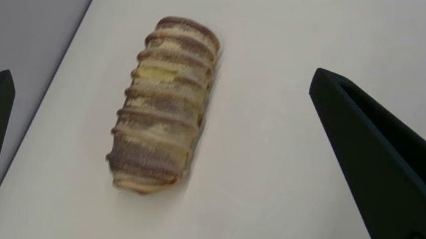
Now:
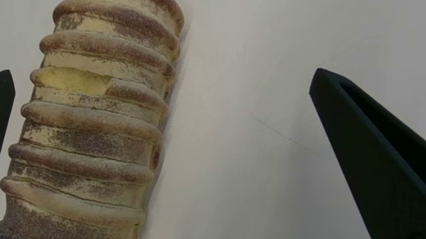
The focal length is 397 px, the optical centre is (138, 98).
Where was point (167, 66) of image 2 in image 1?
[208, 69]
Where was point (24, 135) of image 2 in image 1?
[126, 103]
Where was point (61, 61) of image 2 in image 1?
[150, 63]
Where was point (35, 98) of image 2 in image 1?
[134, 83]
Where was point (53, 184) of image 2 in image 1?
[143, 126]
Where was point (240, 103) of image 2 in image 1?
[253, 95]
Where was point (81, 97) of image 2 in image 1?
[160, 81]
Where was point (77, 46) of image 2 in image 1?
[159, 55]
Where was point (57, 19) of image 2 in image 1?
[148, 42]
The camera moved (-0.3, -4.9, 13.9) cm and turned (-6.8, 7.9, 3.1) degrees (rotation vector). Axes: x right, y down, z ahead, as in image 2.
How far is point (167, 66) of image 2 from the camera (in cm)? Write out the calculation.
Same point in image 1: (208, 69)
Lens distortion: small
With the camera's turn undone = (208, 69) rotated by (6.8, -7.9, -3.1) degrees = (150, 19)
Shift in y = 19 - 66 = -47 px
Pixels from centre = 19 - 98 = -79 px
Depth = (focal length · move down - pixels from centre · move ahead) / shift = (397 · (-4.9) - (-79) · 13.9) / (-47) = (-1945.3 - (-1098.1)) / (-47) = -847.2 / (-47) = 18.0 cm
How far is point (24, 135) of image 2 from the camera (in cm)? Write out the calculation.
Same point in image 1: (126, 103)
Lens distortion: small
With the camera's turn undone = (126, 103) rotated by (6.8, -7.9, -3.1) degrees = (69, 58)
Shift in y = 58 - 135 = -77 px
Pixels from centre = 58 - 98 = -40 px
Depth = (focal length · move down - pixels from centre · move ahead) / shift = (397 · (-4.9) - (-40) · 13.9) / (-77) = (-1945.3 - (-556)) / (-77) = -1389.3 / (-77) = 18.0 cm
